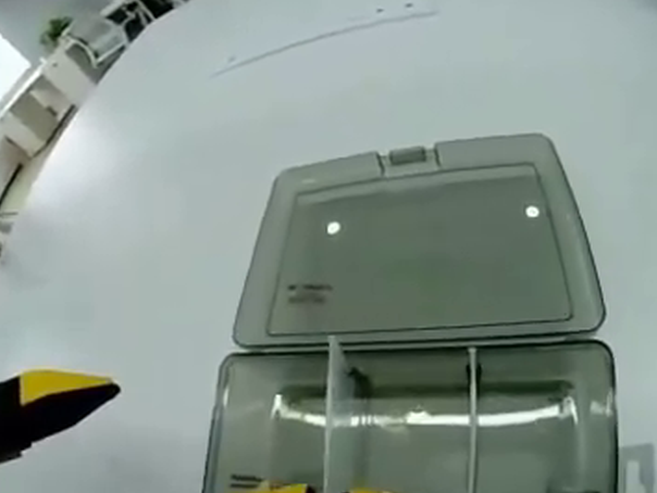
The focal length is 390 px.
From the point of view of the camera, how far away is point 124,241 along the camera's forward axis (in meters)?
0.331

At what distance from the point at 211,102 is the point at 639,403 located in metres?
0.453

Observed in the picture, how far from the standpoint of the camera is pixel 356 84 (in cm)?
32.0

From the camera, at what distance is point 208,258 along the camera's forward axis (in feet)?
0.886

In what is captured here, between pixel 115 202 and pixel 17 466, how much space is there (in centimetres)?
29.7

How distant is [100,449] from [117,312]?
0.112 metres

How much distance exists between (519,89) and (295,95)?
194 mm

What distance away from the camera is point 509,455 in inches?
5.37

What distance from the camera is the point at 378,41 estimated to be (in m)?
0.353

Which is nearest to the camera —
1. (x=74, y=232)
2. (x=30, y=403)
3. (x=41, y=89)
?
(x=30, y=403)

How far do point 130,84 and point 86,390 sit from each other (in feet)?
2.178

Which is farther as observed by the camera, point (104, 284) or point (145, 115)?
point (145, 115)

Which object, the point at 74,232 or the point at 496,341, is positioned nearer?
the point at 496,341

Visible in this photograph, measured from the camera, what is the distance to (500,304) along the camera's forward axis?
0.151 metres

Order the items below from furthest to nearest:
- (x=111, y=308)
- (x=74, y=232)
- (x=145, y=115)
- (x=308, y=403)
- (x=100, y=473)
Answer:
(x=145, y=115) → (x=74, y=232) → (x=111, y=308) → (x=100, y=473) → (x=308, y=403)

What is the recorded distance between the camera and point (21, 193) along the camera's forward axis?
3.219 m

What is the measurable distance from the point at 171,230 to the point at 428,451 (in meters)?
0.256

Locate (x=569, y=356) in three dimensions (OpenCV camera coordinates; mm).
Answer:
(89, 37, 120)

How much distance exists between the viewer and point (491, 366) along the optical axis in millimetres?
139

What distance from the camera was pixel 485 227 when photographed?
0.578 ft

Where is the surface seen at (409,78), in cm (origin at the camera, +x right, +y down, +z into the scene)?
(6.5, -14.0, 29.9)

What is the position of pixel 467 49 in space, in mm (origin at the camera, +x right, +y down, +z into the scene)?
(118, -178, 299)

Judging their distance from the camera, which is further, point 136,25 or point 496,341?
point 136,25
